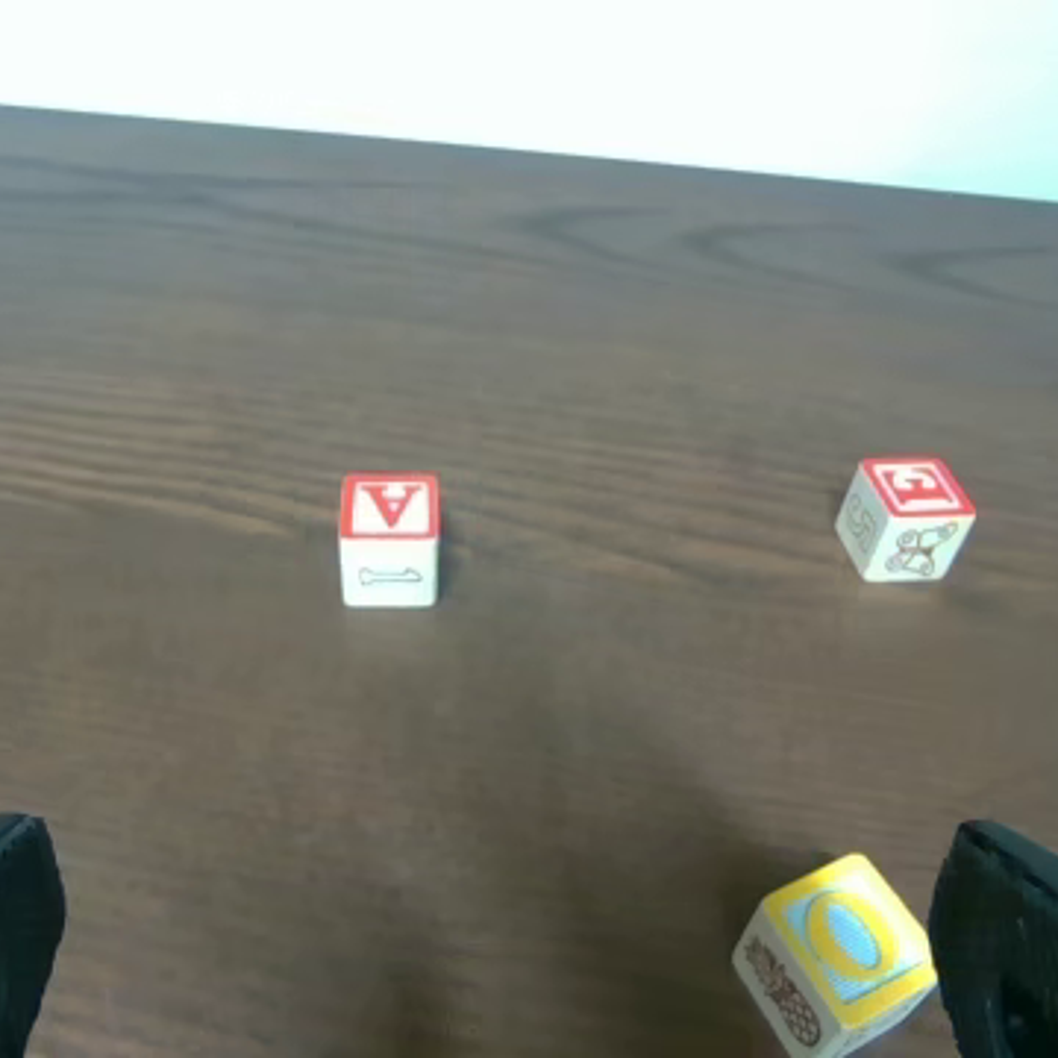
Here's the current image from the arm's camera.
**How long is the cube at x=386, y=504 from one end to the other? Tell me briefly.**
Looks like 4 cm.

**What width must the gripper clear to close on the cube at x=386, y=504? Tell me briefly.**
Around 3 cm, I'd say.

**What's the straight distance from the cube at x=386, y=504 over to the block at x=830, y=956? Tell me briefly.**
Straight line: 17 cm.

